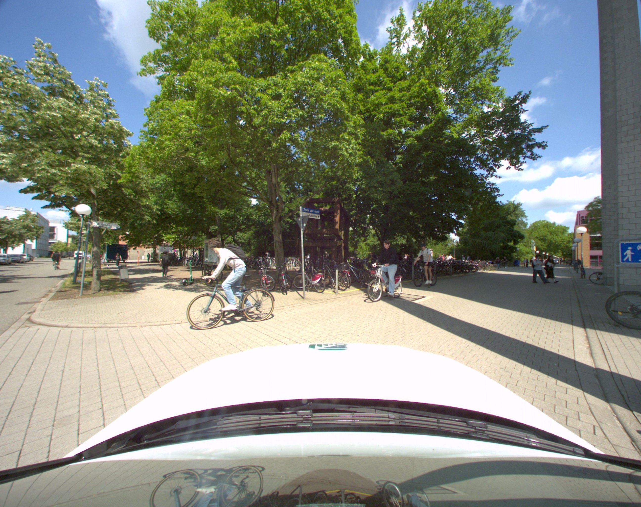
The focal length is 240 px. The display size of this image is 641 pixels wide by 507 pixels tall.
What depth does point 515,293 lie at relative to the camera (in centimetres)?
934

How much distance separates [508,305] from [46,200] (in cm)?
2631

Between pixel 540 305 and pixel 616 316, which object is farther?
pixel 540 305

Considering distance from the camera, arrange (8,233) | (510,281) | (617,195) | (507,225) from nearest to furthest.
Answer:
(617,195), (510,281), (8,233), (507,225)

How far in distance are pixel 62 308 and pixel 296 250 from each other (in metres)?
42.0

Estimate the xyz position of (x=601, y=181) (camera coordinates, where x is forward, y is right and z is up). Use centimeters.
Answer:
(1286, 1484, 375)

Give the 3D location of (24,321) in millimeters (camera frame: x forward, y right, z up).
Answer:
(5398, -6762, -1536)

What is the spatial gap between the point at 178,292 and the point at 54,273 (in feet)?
57.3

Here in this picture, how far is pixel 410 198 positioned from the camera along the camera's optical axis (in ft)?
42.2

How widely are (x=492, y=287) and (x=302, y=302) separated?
8998 mm

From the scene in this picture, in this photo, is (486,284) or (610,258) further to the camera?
(486,284)

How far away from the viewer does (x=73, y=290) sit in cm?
912

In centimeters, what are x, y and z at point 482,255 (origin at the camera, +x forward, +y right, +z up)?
(4311, 2822, -54)

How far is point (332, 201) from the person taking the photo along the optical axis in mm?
14522

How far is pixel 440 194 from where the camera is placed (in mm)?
13700

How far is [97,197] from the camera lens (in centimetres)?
902

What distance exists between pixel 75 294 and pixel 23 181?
1306 cm

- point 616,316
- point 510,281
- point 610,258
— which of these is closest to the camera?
point 610,258

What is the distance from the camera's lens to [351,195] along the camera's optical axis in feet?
28.7

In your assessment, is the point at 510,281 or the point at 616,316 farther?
the point at 510,281

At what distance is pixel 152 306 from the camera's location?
663 centimetres

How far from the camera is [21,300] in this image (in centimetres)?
790

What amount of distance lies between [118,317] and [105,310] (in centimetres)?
124
